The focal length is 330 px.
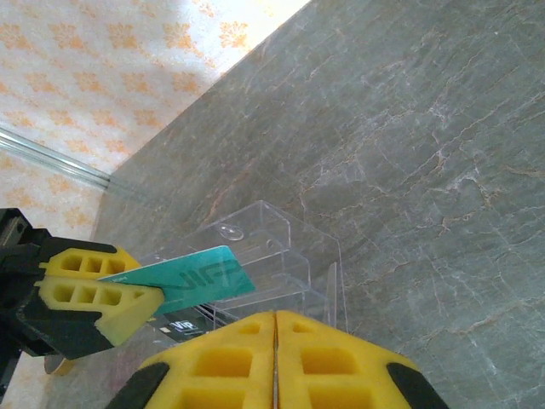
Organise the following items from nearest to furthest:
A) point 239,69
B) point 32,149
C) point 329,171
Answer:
point 329,171, point 239,69, point 32,149

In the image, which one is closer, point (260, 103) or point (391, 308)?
point (391, 308)

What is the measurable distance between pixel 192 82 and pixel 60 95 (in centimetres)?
27.7

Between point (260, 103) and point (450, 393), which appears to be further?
point (260, 103)

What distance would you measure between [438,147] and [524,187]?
0.07 meters

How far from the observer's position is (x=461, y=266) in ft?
0.72

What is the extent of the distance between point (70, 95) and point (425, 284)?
729 millimetres

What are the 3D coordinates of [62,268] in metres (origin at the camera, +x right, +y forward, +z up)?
(-0.122, 0.189, -0.038)

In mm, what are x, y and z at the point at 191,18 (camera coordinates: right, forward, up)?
(-135, 525, 291)

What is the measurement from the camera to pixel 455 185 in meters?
0.24

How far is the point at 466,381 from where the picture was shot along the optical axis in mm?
195

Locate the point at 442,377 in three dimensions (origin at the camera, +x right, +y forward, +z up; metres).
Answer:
(0.103, 0.204, -0.108)

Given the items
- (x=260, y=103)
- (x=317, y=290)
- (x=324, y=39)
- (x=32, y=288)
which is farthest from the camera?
(x=260, y=103)

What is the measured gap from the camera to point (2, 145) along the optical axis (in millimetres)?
749

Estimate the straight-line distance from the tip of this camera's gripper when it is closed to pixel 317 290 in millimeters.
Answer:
205

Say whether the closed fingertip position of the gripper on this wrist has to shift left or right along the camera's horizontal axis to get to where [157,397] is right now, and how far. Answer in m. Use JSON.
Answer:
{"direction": "left", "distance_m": 0.020}

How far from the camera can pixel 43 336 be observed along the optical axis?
6.88 inches

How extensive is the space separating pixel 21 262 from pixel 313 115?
303 mm

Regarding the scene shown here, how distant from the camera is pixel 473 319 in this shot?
20.4 cm

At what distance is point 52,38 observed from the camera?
0.56 m

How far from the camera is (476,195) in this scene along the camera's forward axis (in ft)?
0.75

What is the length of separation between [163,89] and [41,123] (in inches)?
12.73

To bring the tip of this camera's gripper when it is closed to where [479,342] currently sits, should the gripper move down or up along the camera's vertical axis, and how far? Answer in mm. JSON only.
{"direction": "down", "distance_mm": 49}

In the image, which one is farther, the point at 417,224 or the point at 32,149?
the point at 32,149

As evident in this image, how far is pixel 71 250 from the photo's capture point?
0.650 feet

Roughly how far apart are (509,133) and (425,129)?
62 mm

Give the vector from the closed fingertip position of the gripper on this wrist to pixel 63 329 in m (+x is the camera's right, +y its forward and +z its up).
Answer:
(-0.112, 0.080, -0.032)
